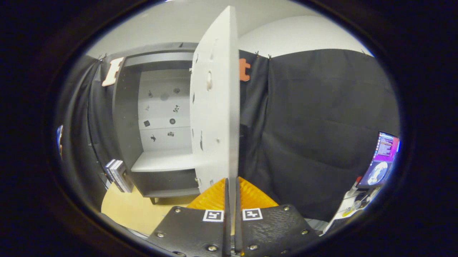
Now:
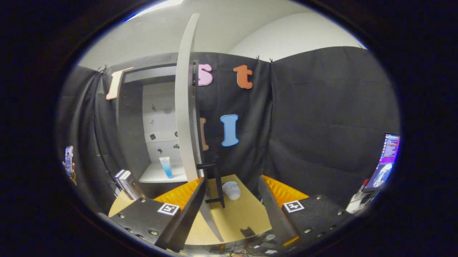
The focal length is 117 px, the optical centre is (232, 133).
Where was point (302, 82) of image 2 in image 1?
[300, 78]
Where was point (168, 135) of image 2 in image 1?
[163, 122]
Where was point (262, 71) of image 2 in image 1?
[260, 65]
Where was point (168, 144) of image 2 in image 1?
[162, 132]
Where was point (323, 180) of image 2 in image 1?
[316, 174]
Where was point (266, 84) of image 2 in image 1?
[264, 78]
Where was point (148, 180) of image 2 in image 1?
[140, 169]
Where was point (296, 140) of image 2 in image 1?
[290, 133]
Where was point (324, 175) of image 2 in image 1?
[317, 169]
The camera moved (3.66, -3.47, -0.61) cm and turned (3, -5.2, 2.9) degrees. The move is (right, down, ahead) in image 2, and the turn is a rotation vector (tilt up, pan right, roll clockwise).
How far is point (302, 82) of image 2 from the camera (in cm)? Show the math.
Match in image 1: (300, 78)
Lens distortion: too large to triangulate
Estimated depth ≈ 65.6 cm
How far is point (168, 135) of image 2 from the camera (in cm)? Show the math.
Match in image 1: (163, 122)
Lens distortion: too large to triangulate
Estimated depth ≈ 70.8 cm
